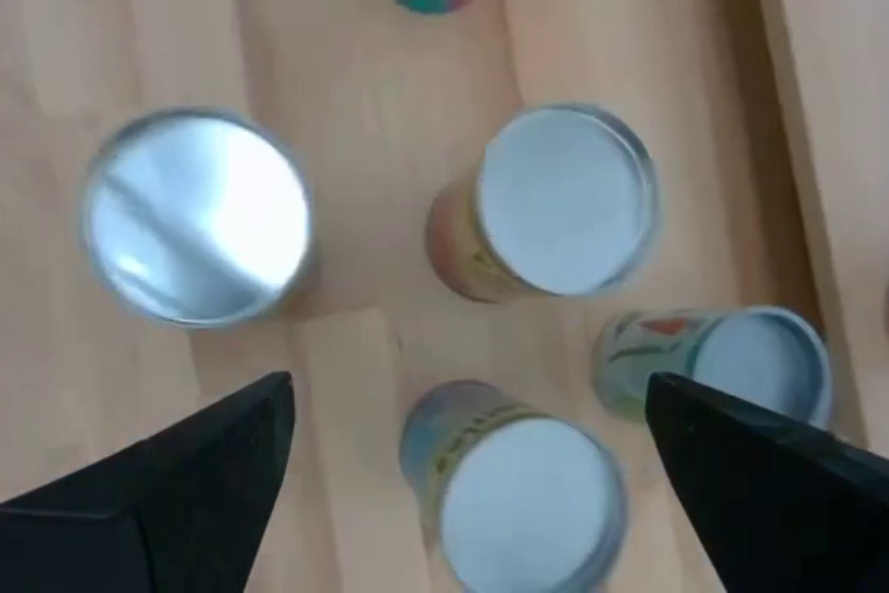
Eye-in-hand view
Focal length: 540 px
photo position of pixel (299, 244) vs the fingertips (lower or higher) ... Higher
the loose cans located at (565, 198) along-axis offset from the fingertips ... 85 mm
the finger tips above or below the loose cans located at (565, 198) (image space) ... Below
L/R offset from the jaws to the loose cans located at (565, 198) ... Right: 35 mm
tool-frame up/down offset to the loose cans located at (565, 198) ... Up: 25 mm
